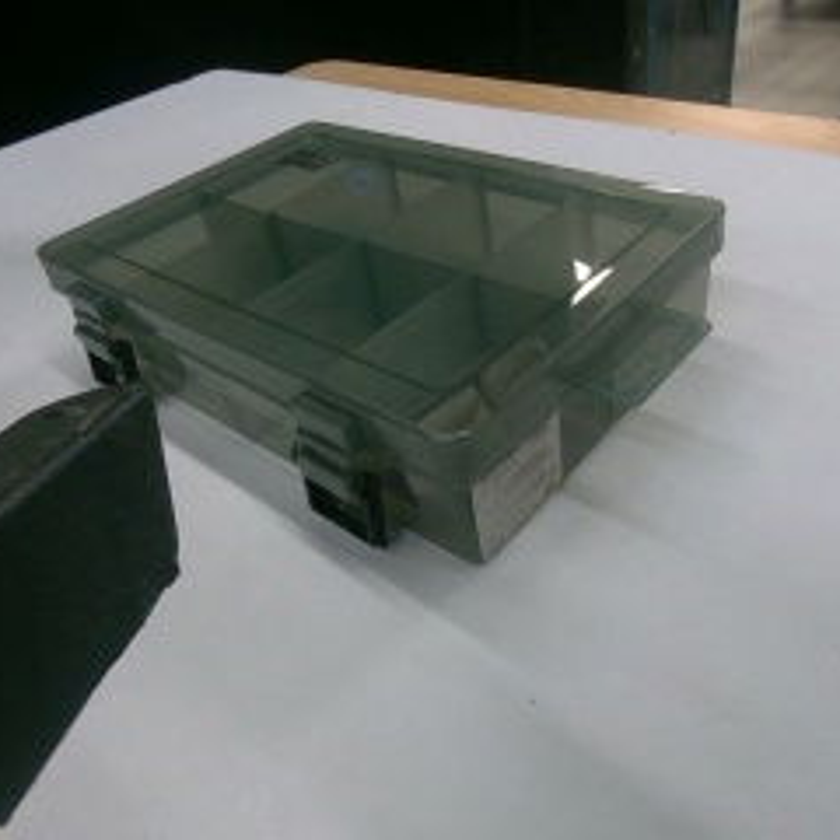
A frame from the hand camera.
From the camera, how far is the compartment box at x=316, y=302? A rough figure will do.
0.25 m
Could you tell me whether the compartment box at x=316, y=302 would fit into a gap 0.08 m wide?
No
